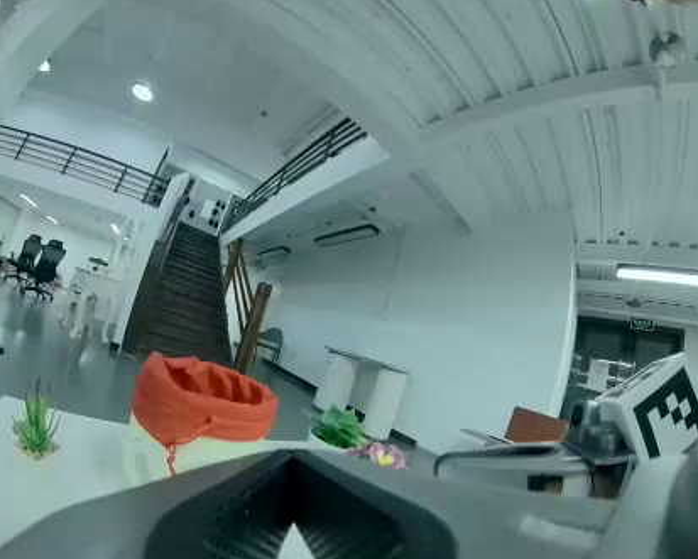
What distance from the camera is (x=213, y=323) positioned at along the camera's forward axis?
3.181 metres

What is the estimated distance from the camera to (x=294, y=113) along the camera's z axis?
14.669 feet

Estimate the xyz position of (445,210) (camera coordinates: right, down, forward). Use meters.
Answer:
(1.073, -0.775, 2.875)

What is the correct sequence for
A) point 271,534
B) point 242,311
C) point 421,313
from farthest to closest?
point 242,311 → point 421,313 → point 271,534

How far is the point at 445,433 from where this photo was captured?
6.826ft

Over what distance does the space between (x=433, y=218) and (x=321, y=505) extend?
3291 millimetres

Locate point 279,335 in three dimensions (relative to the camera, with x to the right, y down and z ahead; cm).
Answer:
(-112.7, 91.3, 401.6)

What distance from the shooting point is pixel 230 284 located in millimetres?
4209

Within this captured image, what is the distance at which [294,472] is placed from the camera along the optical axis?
8.4 cm

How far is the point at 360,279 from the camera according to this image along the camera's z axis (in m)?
3.507

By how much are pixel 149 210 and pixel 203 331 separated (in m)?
3.609

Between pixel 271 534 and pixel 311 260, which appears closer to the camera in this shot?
pixel 271 534

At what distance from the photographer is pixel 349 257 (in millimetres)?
3809

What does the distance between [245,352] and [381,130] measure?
2.568 m

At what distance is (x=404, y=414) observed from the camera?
2394 millimetres

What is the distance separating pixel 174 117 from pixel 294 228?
381.4 cm

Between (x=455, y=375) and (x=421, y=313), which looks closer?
(x=455, y=375)
